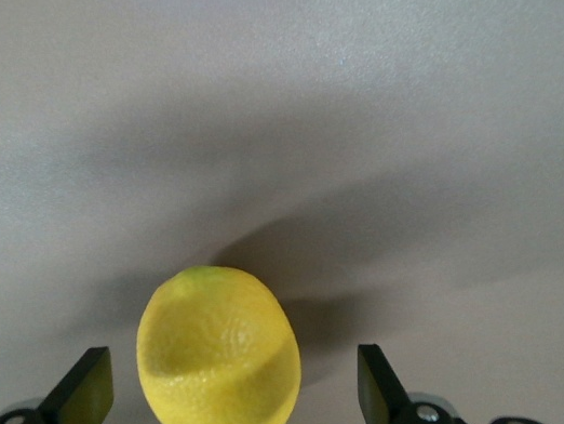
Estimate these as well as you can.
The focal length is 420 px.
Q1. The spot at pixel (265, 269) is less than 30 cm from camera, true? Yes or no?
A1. Yes.

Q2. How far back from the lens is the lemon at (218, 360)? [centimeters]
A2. 15.3 cm.

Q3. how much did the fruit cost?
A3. i can't tell its price from a photo.

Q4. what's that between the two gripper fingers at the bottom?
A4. a lemon

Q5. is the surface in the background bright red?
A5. no, it's greyish

